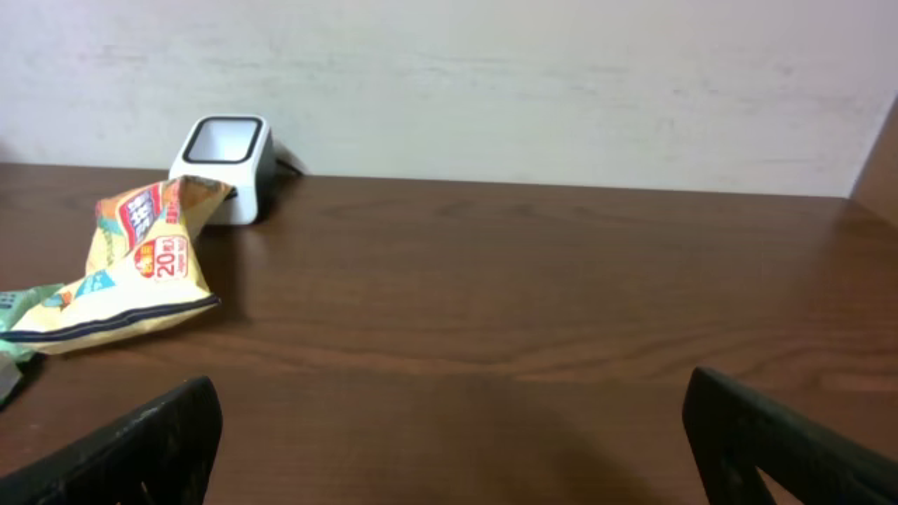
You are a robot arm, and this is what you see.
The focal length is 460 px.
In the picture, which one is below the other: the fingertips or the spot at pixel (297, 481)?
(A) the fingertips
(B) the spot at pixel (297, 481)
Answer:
B
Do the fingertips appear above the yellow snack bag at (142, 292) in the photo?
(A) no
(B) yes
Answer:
A
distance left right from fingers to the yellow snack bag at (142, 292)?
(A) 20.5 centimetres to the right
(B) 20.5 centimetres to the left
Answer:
B
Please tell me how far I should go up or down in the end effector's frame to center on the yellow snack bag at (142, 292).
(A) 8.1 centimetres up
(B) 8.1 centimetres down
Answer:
B
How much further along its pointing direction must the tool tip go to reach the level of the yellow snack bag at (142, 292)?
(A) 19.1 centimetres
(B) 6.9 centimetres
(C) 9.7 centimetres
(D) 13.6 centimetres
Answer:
A
